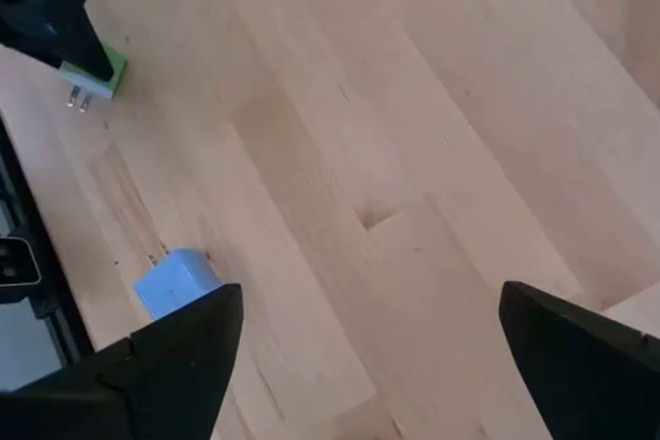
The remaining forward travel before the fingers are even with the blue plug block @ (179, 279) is 158 millimeters.
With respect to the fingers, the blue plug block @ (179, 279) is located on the left.
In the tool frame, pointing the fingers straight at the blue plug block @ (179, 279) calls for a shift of 118 millimeters to the left and 76 millimeters down.
